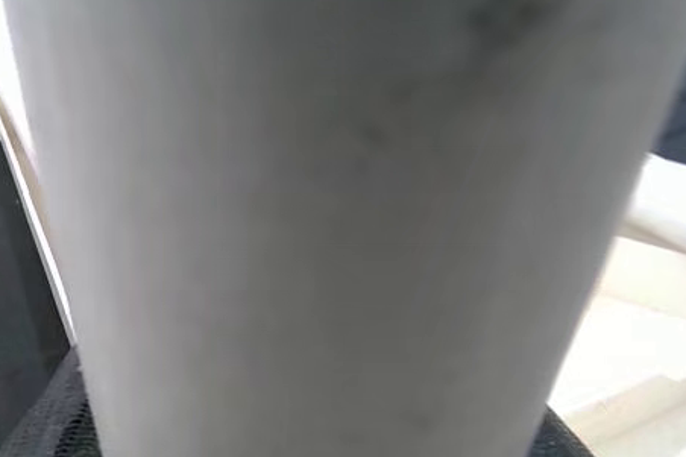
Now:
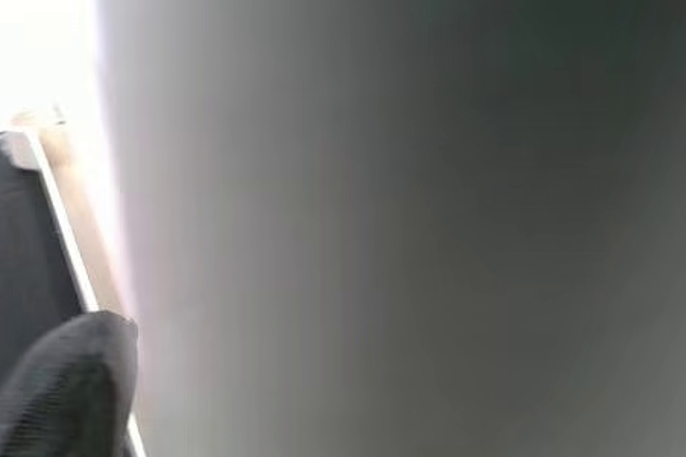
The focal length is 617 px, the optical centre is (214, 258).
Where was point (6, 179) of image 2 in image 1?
out of view
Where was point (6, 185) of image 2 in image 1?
out of view
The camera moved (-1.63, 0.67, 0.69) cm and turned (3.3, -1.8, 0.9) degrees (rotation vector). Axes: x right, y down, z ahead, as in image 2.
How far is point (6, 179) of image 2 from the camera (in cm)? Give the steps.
Same point in image 1: out of view, so can't triangulate
Depth: about 55.4 cm
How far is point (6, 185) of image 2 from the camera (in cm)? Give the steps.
Same point in image 1: out of view, so can't triangulate
Depth: about 54.3 cm
